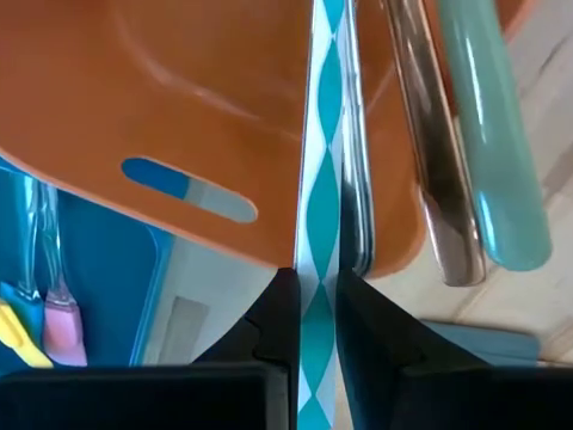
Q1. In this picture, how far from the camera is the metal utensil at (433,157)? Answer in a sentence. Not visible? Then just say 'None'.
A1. The metal utensil at (433,157) has a depth from the camera of 12.3 centimeters.

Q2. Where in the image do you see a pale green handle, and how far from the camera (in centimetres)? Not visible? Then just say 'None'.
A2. (493,157), 11.3 centimeters

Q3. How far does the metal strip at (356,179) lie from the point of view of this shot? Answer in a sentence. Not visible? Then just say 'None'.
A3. The metal strip at (356,179) lies at roughly 10.3 centimeters from the camera.

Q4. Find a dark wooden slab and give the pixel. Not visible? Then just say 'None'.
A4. None

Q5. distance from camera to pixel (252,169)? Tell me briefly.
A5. The scene depth at pixel (252,169) is 14.9 centimeters.

